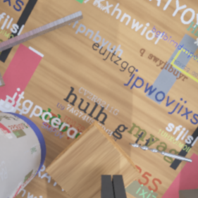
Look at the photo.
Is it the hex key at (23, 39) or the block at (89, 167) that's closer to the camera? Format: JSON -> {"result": "block"}
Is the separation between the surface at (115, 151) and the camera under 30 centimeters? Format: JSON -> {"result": true}
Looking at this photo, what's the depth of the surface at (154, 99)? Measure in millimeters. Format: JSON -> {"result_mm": 166}
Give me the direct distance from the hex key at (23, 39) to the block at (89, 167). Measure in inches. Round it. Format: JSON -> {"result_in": 4}
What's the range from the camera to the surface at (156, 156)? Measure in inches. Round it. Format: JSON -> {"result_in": 6}
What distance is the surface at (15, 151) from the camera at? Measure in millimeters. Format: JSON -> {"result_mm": 108}
